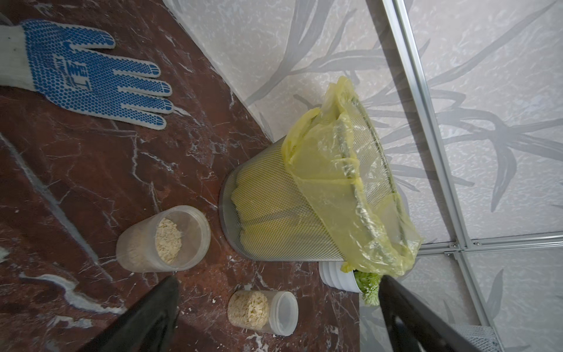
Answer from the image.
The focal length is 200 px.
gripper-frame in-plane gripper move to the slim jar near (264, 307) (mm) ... left by 26; down by 231
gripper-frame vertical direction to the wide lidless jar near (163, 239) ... down
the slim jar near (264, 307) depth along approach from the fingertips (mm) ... 129
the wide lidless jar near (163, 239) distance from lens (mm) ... 252
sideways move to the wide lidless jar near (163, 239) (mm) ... left by 149
